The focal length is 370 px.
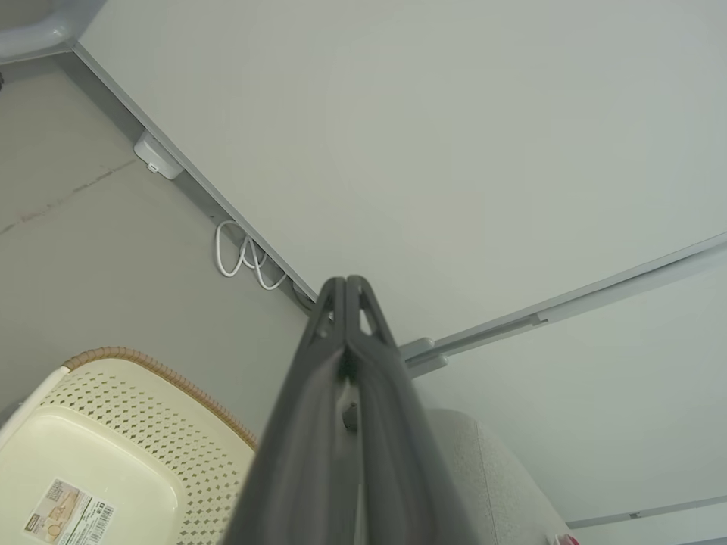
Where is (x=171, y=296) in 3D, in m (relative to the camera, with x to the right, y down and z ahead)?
(-0.334, 0.042, 0.638)

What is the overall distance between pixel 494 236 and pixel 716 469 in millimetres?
1207

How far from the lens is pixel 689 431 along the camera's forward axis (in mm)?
1067

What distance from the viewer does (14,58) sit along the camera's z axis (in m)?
0.49

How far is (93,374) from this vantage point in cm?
38.6

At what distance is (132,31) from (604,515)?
81.29 inches

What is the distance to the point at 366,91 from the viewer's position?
0.60 metres

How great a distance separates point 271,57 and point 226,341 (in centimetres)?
50.7

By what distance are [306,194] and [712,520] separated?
1.71m

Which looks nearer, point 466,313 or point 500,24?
point 500,24

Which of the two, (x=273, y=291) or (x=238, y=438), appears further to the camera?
(x=273, y=291)

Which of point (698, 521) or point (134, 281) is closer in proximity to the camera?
point (134, 281)

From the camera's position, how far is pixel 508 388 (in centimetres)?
104.6

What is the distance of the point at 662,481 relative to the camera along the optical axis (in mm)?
1238

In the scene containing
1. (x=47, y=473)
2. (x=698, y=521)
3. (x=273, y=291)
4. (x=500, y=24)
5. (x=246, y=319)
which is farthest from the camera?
(x=698, y=521)

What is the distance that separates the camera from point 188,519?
1.566 feet

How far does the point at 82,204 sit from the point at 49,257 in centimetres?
11.3

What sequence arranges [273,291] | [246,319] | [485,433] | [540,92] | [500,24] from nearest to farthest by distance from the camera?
1. [500,24]
2. [540,92]
3. [485,433]
4. [246,319]
5. [273,291]

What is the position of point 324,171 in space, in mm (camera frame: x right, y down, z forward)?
(-73, -192, 694)

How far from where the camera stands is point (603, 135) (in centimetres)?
61.6

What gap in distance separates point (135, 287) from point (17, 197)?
0.654 ft

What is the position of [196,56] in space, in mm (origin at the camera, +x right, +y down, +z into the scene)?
(-274, -356, 585)

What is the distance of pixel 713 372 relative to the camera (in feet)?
3.02
